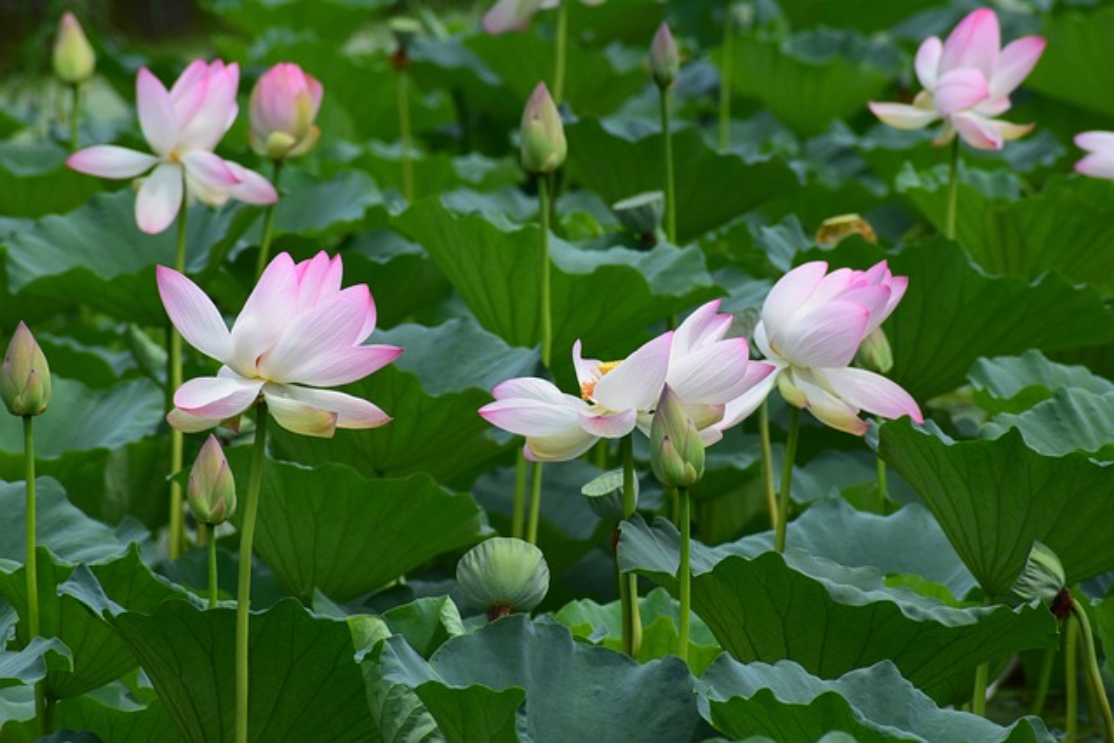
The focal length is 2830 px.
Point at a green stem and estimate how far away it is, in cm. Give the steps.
Pixel: (171, 387)
Edges: (174, 557), (185, 199)
Size in the image = sqrt((185 - 174)^2 + (557 - 199)^2) = 358 px
Physical size: about 40.3 cm
Distance from the camera = focal length * physical size / size in the image = 2830 * 40.3 / 358 = 318.6 cm
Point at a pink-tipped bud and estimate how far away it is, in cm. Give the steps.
Pixel: (284, 112)
Edges: (275, 159), (293, 65)
Size in the image = sqrt((293 - 275)^2 + (159 - 65)^2) = 96 px
Physical size: about 10.9 cm
Distance from the camera = focal length * physical size / size in the image = 2830 * 10.9 / 96 = 321.3 cm
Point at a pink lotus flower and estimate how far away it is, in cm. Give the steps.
Pixel: (281, 348)
Edges: (181, 334), (401, 352)
Size in the image = sqrt((401 - 181)^2 + (352 - 334)^2) = 221 px
Physical size: about 17.3 cm
Distance from the camera = focal length * physical size / size in the image = 2830 * 17.3 / 221 = 221.5 cm
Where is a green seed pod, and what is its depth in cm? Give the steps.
Pixel: (503, 576)
Edges: (456, 580), (549, 573)
Size in the image = sqrt((549 - 456)^2 + (580 - 573)^2) = 93 px
Physical size: about 7.8 cm
Distance from the camera = focal length * physical size / size in the image = 2830 * 7.8 / 93 = 237.4 cm
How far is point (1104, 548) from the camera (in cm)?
256.0
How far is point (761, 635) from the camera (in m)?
2.399
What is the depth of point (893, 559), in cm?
276.9
